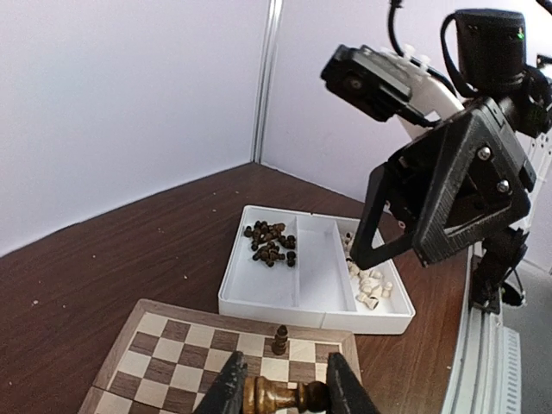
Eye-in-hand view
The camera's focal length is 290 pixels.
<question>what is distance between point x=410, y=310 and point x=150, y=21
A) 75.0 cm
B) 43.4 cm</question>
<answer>A</answer>
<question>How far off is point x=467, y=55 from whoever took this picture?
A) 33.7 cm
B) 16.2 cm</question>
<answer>B</answer>
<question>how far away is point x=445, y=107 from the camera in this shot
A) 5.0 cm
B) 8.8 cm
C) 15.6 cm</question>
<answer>C</answer>
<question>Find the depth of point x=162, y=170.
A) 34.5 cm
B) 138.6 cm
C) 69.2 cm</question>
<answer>C</answer>
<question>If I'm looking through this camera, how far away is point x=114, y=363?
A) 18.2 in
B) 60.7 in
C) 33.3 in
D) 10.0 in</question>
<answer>D</answer>
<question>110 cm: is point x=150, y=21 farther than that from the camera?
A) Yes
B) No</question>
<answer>B</answer>
